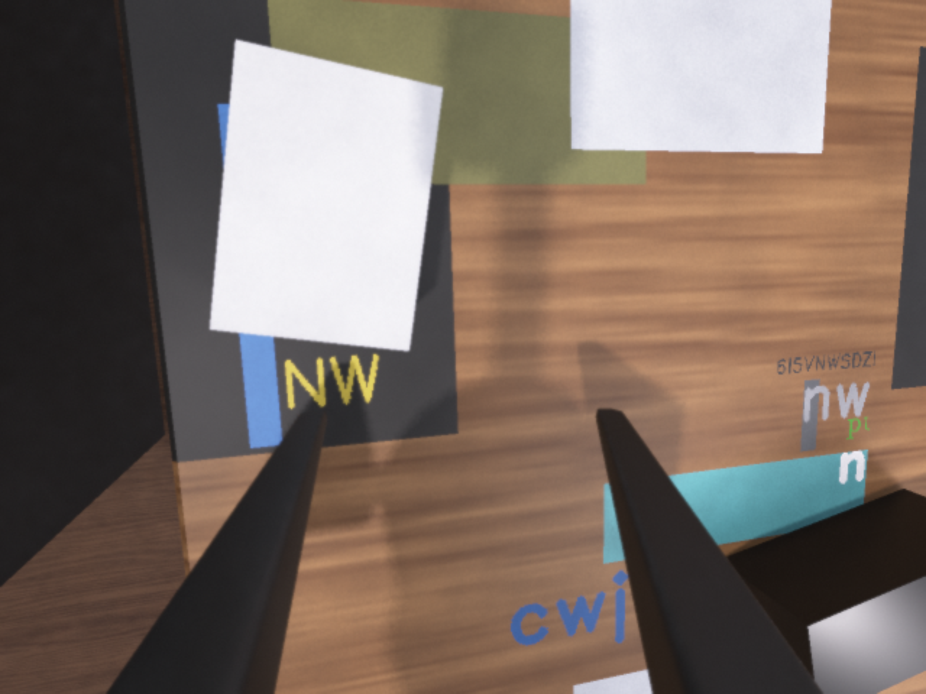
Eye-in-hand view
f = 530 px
### Along the approach direction, how far is pixel (x=650, y=71) past the fingertips? No need to be exact.
Around 10 centimetres.

### Which way should I jog the tool to line it up with the block at (x=323, y=200), left or right?
Left.

### Is it a move to the right to line the TCP up with the block at (x=848, y=593)? Yes or no?
Yes.

